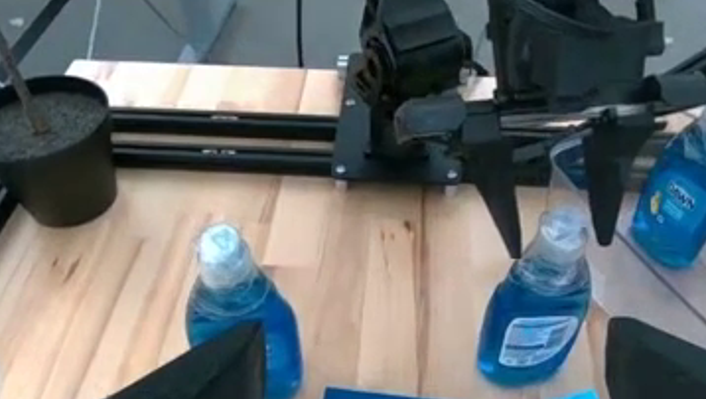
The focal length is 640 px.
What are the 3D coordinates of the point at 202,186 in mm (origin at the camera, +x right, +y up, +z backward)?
(-148, 12, -640)

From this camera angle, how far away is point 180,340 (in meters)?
0.511

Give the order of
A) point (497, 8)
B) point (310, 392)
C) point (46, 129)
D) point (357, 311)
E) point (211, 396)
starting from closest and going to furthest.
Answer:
1. point (211, 396)
2. point (497, 8)
3. point (310, 392)
4. point (357, 311)
5. point (46, 129)

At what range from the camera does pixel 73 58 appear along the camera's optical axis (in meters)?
2.386

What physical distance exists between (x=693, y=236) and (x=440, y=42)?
0.265 meters

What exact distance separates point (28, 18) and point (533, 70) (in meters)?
2.677

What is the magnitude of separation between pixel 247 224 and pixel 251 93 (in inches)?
7.90

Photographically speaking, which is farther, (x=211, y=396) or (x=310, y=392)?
(x=310, y=392)

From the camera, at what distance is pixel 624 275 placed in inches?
21.53

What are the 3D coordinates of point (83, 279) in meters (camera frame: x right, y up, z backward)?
(-0.232, -0.070, -0.559)

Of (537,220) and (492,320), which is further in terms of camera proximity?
(537,220)

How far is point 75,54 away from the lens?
94.32 inches

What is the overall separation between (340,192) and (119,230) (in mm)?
209

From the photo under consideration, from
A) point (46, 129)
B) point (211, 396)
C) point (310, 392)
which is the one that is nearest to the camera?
point (211, 396)

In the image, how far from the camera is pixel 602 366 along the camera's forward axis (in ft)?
1.593

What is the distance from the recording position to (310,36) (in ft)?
8.121

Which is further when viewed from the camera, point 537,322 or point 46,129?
point 46,129

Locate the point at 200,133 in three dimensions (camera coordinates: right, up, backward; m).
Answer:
(-0.159, 0.068, -0.684)

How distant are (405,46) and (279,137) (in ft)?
0.664

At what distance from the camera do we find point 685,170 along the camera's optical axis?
49.6 centimetres

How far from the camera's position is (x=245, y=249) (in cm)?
37.2

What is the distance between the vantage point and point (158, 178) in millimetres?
650

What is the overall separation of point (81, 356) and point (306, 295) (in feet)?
0.599
